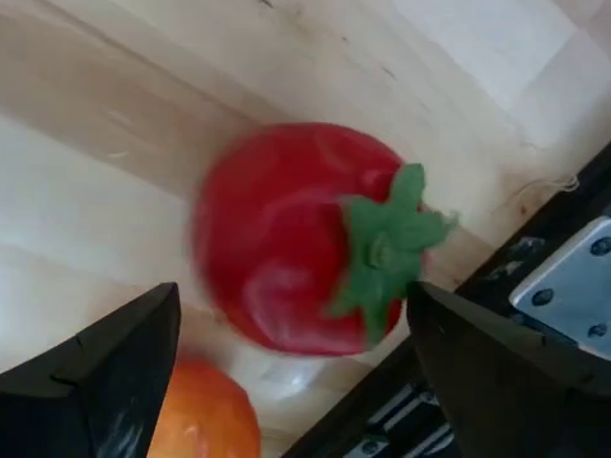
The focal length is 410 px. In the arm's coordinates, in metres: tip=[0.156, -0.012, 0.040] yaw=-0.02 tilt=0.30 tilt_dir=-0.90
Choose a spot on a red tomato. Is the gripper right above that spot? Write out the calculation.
Red tomato: pixel (308, 242)
Going straight down, the gripper lands at: (295, 301)
Error right in the image ≈ 0.002 m
Error up in the image ≈ 0.020 m
Image right, in the arm's axes = (cos(yaw), sin(yaw)) = (cos(-0.02), sin(-0.02)) = (1.000, -0.020)
Image up, in the arm's axes = (-sin(yaw), cos(yaw)) = (0.020, 1.000)
Move = error right × image right + error up × image up = 0.002 × (1.000, -0.020) + 0.020 × (0.020, 1.000) = (0.002, 0.020) m
New position = tip + move = (0.156, -0.012) + (0.002, 0.020) = (0.158, 0.008) m
Length of the move = √(0.002² + 0.020²) = 0.02010 m
Lined up (within 0.02 m)? 0.02010 ≥ 0.02, so no
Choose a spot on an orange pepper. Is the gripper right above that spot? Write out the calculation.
Orange pepper: pixel (200, 414)
Going straight down, the gripper lands at: (295, 301)
Error right in the image ≈ -0.029 m
Error up in the image ≈ -0.066 m
Image right, in the arm's axes = (cos(yaw), sin(yaw)) = (cos(-0.02), sin(-0.02)) = (1.000, -0.020)
Image up, in the arm's axes = (-sin(yaw), cos(yaw)) = (0.020, 1.000)
Move = error right × image right + error up × image up = -0.029 × (1.000, -0.020) + (-0.066) × (0.020, 1.000) = (-0.030, -0.065) m
New position = tip + move = (0.156, -0.012) + (-0.030, -0.065) = (0.126, -0.077) m
Length of the move = √((-0.030)² + (-0.065)²) = 0.072 m
Lined up (within 0.02 m)? 0.072 ≥ 0.02, so no
